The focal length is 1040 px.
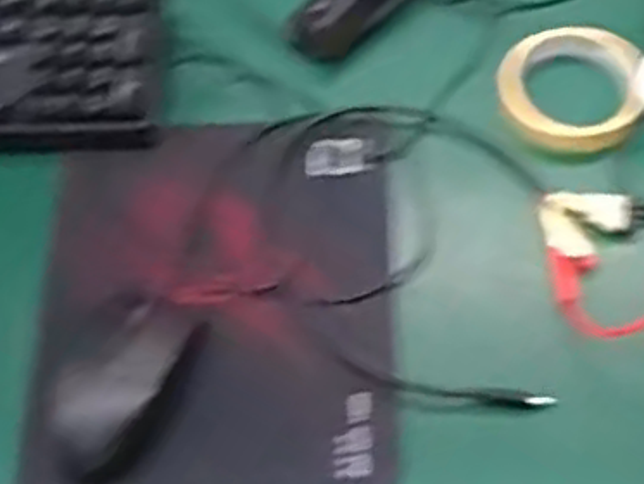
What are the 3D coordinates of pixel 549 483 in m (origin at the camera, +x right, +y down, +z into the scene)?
(0.125, 0.131, 0.552)

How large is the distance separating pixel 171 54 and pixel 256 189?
4.24 inches

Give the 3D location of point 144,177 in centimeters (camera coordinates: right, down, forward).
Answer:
(-11.1, -3.9, 67.7)

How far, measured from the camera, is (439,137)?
2.235 ft

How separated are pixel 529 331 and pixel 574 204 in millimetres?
90

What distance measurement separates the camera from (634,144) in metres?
0.664

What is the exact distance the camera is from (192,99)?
0.694 metres

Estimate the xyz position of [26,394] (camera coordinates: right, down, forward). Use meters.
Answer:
(-0.168, 0.088, 0.602)

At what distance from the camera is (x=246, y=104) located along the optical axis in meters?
0.702

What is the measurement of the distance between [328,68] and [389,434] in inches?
10.79

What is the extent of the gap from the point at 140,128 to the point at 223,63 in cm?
7.1

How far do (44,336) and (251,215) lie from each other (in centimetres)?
14.6

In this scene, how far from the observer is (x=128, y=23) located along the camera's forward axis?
704mm

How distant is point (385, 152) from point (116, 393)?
23.5 centimetres

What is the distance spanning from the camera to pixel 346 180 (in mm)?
673

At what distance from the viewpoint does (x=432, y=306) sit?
2.018 feet

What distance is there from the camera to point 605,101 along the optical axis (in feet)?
2.243

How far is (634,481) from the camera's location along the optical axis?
0.551m
